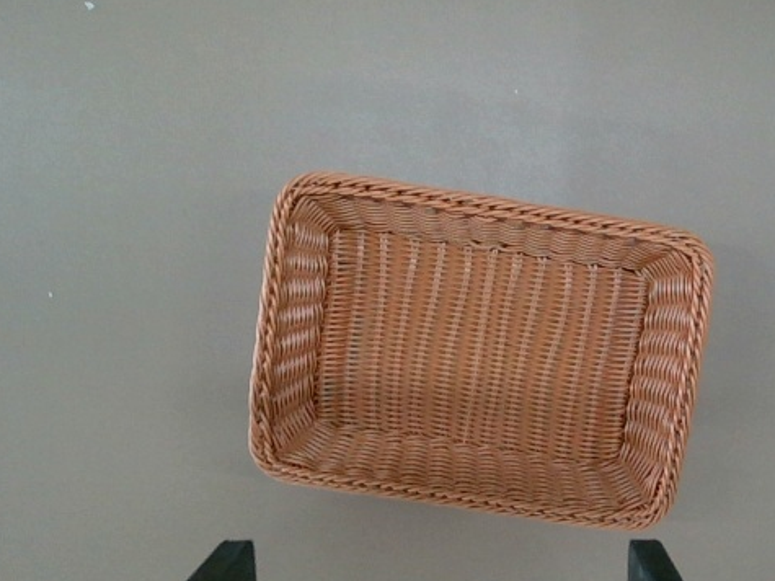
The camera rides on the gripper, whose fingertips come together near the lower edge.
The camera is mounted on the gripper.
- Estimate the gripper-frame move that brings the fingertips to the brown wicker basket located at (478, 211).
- Right by 0.6 centimetres, up by 11.3 centimetres, forward by 33.0 centimetres.
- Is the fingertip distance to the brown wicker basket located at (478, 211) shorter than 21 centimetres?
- No.
